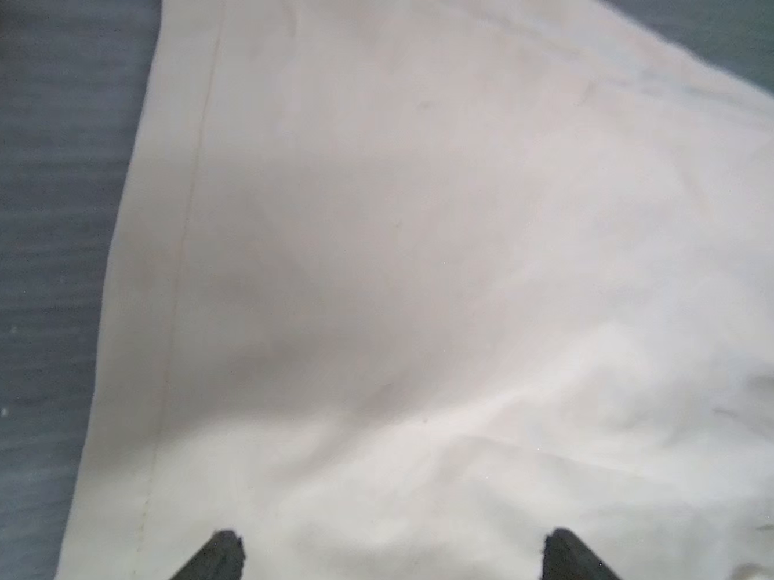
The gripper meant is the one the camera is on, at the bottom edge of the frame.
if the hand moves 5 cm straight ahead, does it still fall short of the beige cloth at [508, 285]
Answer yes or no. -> yes
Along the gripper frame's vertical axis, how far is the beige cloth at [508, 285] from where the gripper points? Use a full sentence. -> The up/down offset of the beige cloth at [508, 285] from the tool axis, in the gripper's frame, is 2.5 cm up.
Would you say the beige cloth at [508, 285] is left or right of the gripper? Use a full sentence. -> Horizontally, the beige cloth at [508, 285] is offset from the gripper to the right.
